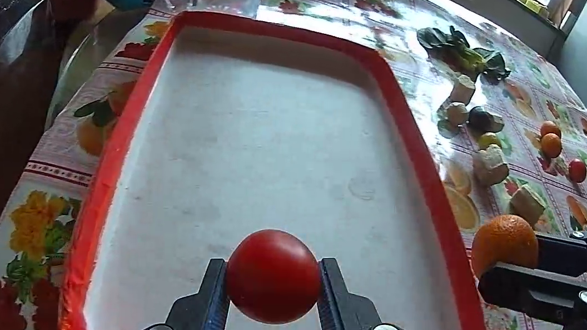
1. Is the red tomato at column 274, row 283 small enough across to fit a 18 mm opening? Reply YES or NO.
NO
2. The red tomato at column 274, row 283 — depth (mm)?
Somewhere near 102 mm.
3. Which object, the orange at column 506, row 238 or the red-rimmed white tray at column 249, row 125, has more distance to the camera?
The red-rimmed white tray is further away.
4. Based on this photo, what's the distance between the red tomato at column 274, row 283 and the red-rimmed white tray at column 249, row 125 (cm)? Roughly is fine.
My estimate is 16 cm.
